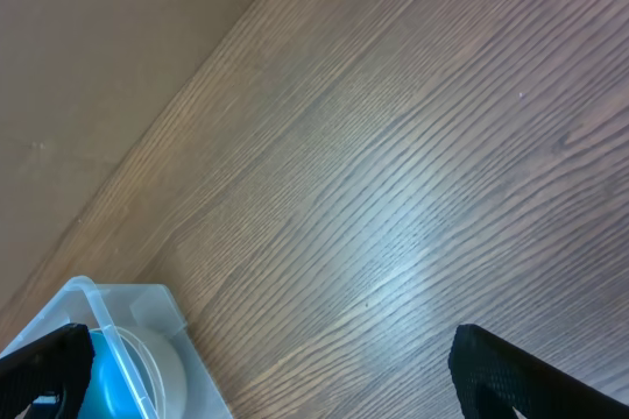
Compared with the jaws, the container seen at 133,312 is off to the left.
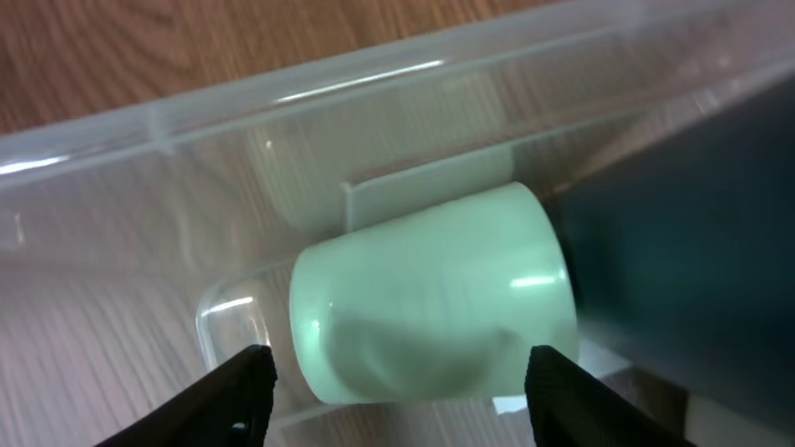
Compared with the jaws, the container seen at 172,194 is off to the left.
